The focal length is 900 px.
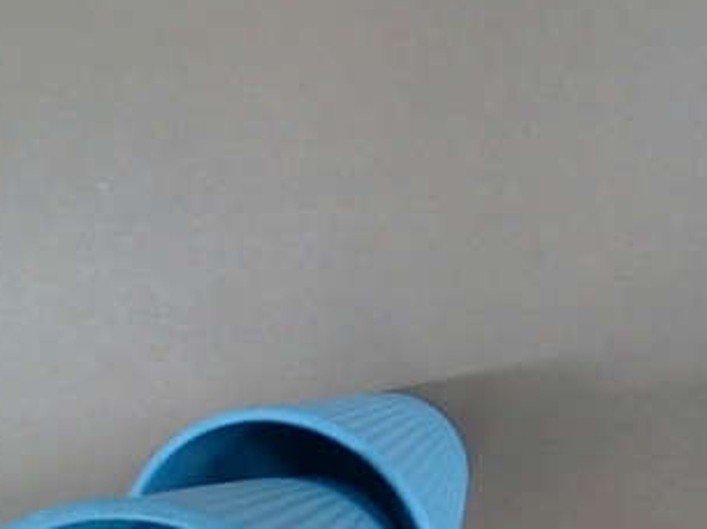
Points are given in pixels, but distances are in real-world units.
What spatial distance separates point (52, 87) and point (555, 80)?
18.2 cm

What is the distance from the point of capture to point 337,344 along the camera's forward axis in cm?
31.7

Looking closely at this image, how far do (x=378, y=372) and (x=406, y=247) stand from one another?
0.146 ft

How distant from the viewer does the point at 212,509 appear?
14.4cm

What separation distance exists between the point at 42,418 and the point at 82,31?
5.66 inches

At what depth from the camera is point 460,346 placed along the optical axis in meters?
0.304

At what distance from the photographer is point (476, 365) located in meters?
0.302

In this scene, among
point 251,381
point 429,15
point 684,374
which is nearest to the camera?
point 684,374

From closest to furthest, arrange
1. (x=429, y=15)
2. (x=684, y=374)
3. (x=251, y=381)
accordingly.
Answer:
(x=684, y=374) < (x=429, y=15) < (x=251, y=381)

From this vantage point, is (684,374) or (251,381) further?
(251,381)

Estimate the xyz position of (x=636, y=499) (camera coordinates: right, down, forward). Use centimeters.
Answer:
(9.5, 7.9, 28.7)

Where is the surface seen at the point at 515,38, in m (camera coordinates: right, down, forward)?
(0.053, -0.073, 0.297)

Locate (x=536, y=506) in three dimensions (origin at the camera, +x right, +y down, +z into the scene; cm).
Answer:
(6.3, 8.3, 29.6)

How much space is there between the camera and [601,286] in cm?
29.0

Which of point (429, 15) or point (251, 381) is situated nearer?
point (429, 15)

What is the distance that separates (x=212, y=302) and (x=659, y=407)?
0.528 ft

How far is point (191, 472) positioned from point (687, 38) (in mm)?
201

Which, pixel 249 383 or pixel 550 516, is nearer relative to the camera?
pixel 550 516

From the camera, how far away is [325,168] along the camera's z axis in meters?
0.317

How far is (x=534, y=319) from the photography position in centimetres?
29.6

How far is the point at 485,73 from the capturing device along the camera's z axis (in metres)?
0.300

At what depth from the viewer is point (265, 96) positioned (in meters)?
0.323

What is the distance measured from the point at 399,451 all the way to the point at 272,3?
0.546ft
